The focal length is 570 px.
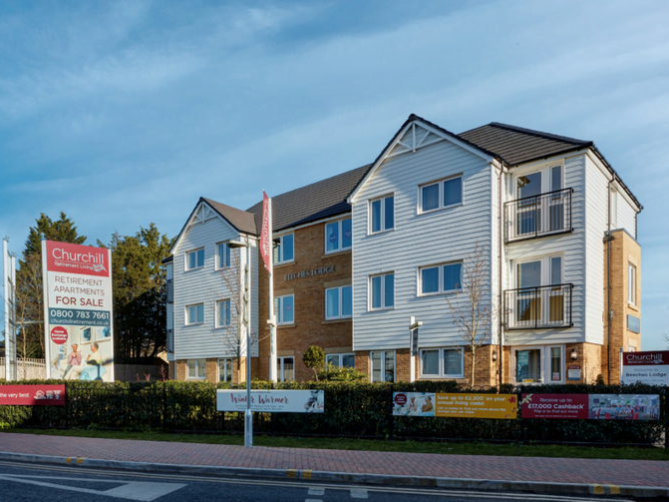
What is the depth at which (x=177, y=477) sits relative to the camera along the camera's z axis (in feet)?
34.1

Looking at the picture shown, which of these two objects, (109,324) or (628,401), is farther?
(109,324)

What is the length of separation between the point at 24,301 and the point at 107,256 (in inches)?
995

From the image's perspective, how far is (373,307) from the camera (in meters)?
24.4

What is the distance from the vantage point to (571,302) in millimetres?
19630

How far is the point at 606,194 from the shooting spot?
22.2 m

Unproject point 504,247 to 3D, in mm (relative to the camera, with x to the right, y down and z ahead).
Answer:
(6276, -148, 21638)

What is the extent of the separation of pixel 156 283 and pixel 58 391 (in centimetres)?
3667

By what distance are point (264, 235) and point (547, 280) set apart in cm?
1017

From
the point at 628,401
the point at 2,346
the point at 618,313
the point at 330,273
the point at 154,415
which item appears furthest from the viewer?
the point at 2,346

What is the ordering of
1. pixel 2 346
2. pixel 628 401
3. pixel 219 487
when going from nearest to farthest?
pixel 219 487
pixel 628 401
pixel 2 346

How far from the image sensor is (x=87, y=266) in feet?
75.5

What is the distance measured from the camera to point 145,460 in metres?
11.5

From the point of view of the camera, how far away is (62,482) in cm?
977

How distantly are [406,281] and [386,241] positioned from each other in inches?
80.3

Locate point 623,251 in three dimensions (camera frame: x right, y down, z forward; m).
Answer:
(10.34, 0.04, 21.28)

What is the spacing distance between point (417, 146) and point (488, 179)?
11.7 feet

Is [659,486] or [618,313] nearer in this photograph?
[659,486]

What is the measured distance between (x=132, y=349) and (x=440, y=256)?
123 feet

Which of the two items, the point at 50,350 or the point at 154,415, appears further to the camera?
the point at 50,350

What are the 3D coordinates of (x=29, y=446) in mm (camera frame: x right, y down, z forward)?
(-7507, 4814, 13640)

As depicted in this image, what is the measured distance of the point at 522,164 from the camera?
71.2 feet

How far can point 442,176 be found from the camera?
22736mm
